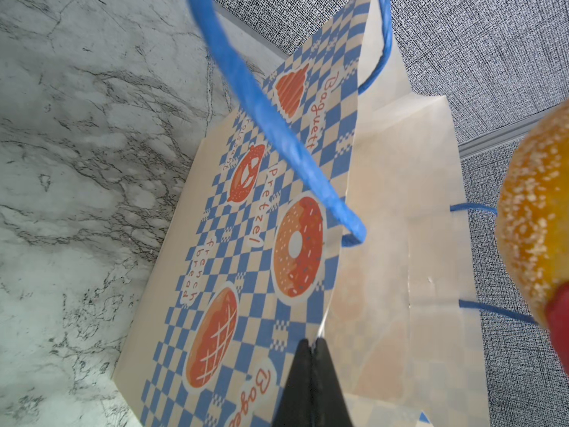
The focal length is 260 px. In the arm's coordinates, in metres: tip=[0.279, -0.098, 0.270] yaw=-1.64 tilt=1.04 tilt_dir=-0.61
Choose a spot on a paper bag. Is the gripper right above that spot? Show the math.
Paper bag: pixel (250, 265)
Where the gripper would land: (148, 319)
Offset right in the picture ≈ -0.006 m (measured parallel to the ground, though from here the point appears right of the landing spot)
Offset up in the picture ≈ 0.031 m
Picture right, in the arm's axes = (cos(yaw), sin(yaw)) = (cos(-1.64), sin(-1.64)) = (-0.069, -0.998)
Picture up, in the arm's axes = (-sin(yaw), cos(yaw)) = (0.998, -0.069)
Move = offset right × picture right + offset up × picture up = -0.006 × (-0.069, -0.998) + 0.031 × (0.998, -0.069) = (0.031, 0.004) m
Goal = tip + move = (0.279, -0.098) + (0.031, 0.004) = (0.310, -0.094) m
Length of the move = √(0.031² + 0.004²) = 0.031 m
Lined up (within 0.02 m)? 0.031 ≥ 0.02, so no
